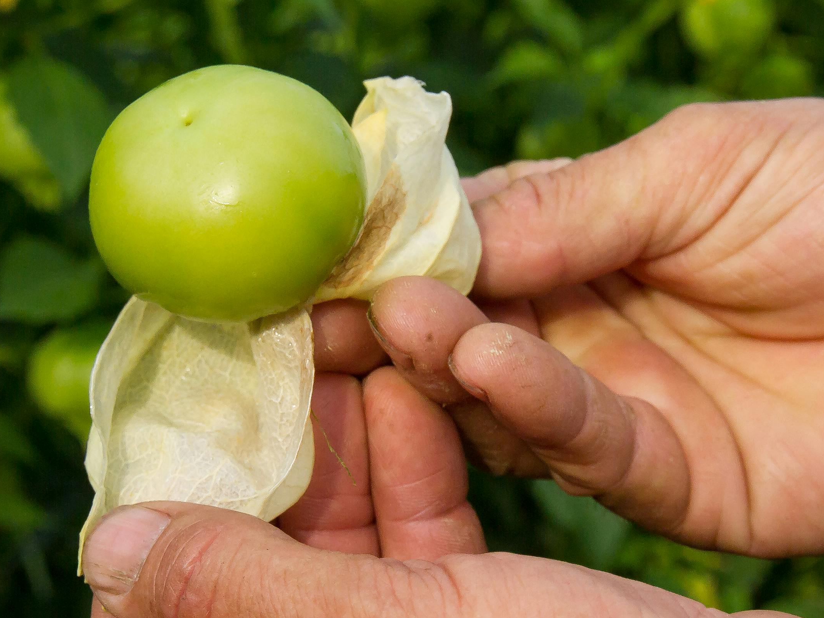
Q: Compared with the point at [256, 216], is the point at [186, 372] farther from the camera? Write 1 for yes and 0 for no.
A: 1
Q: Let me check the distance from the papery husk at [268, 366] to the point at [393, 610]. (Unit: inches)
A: 3.0 in
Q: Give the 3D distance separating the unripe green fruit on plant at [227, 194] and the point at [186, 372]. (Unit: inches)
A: 2.7 in
